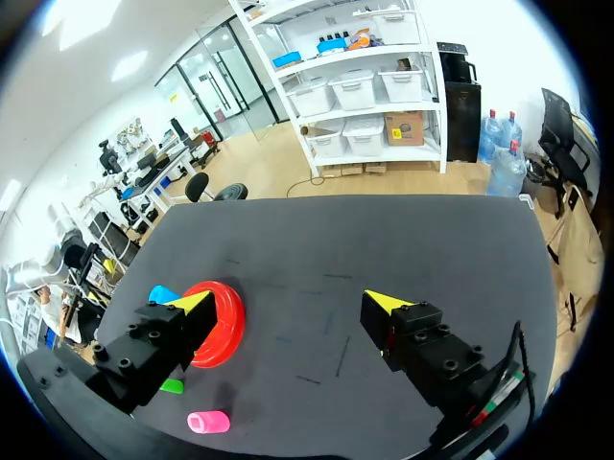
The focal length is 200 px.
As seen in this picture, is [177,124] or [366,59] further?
[177,124]

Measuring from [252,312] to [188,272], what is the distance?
233mm

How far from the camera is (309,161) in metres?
1.676

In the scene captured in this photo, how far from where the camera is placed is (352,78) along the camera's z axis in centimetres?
102.2

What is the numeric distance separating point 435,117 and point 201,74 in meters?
4.164

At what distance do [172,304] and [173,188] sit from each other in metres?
4.614

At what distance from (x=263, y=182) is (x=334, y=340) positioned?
2.033 metres

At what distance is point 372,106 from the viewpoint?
1090 mm

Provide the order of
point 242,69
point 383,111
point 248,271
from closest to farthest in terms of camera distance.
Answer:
point 248,271, point 383,111, point 242,69

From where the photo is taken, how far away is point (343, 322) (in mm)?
246

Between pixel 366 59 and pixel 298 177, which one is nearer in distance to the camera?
pixel 366 59

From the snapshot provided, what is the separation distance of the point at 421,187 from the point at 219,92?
3.955m

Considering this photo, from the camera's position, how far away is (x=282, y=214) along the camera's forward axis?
449mm

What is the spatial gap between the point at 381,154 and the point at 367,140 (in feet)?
0.522

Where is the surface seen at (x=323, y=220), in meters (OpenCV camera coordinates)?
(0.054, -0.006, 0.388)

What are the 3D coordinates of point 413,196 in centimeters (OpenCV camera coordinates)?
(22.3, -5.1, 33.6)

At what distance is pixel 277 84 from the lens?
119.7 cm

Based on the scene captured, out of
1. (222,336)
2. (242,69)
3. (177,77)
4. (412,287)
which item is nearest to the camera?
(412,287)

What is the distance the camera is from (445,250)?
0.806 ft

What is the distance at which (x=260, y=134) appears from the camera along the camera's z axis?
134.38 inches

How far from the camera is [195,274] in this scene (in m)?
0.426

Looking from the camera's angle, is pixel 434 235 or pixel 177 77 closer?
pixel 434 235

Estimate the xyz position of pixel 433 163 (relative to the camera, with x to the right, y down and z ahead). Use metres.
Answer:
(1.142, -0.504, 1.352)
